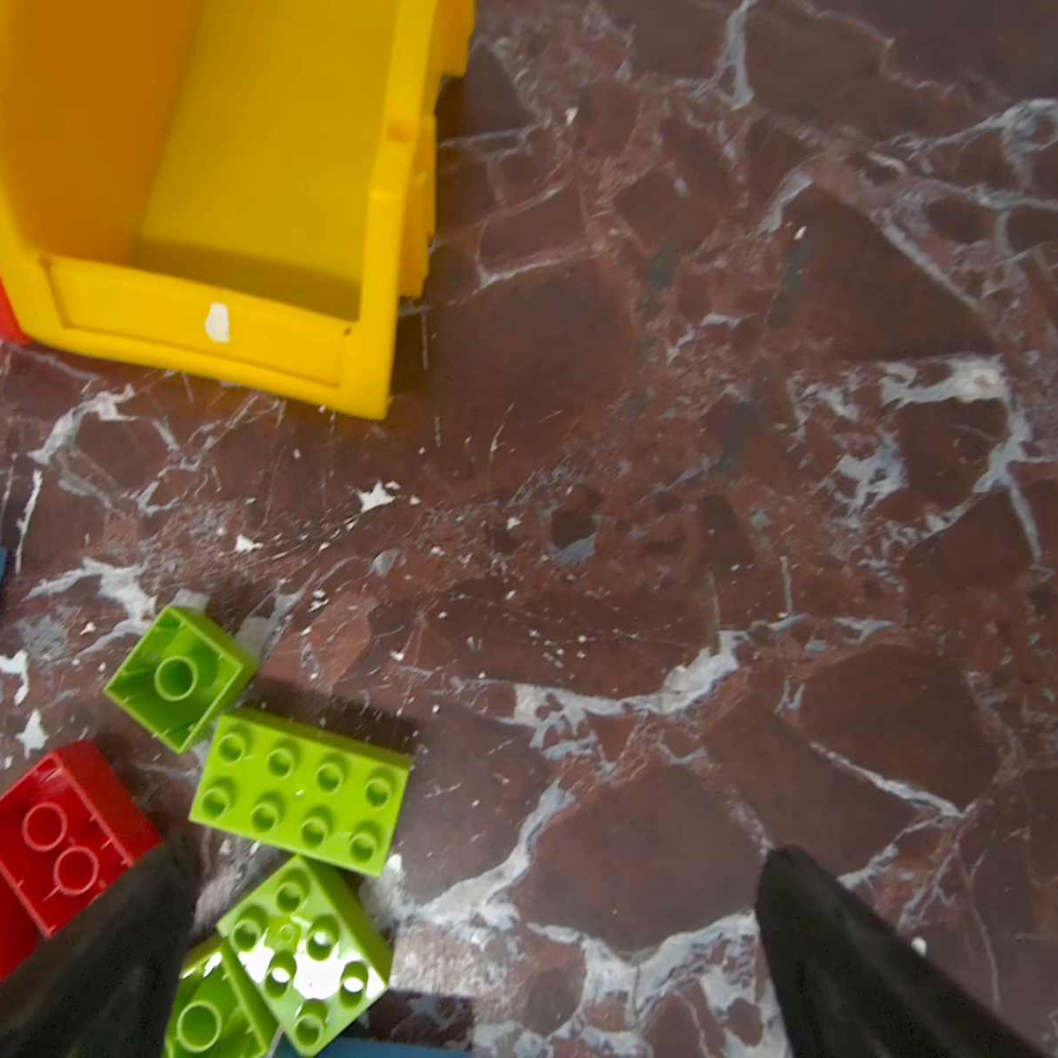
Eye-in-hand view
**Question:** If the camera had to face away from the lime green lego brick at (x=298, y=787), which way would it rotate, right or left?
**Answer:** right

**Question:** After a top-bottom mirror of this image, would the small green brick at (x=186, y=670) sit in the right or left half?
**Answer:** left

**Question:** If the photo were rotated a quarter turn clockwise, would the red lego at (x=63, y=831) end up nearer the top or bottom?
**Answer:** top

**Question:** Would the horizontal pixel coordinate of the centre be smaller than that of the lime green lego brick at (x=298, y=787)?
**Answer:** no

